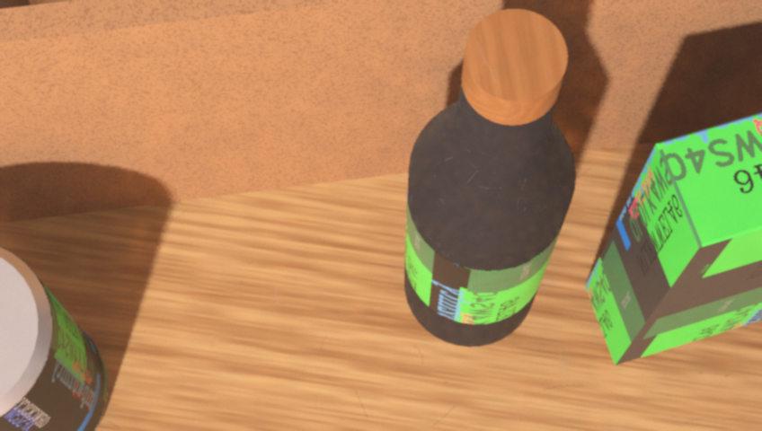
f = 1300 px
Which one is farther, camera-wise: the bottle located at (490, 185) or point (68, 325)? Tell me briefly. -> Point (68, 325), by depth.
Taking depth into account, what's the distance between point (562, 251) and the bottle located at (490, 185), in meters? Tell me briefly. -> 0.180 m
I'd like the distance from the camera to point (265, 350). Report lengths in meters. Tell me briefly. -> I'd estimate 0.587 m.
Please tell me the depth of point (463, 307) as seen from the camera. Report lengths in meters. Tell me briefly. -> It's roughly 0.528 m from the lens.
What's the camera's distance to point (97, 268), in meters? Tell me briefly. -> 0.600 m.
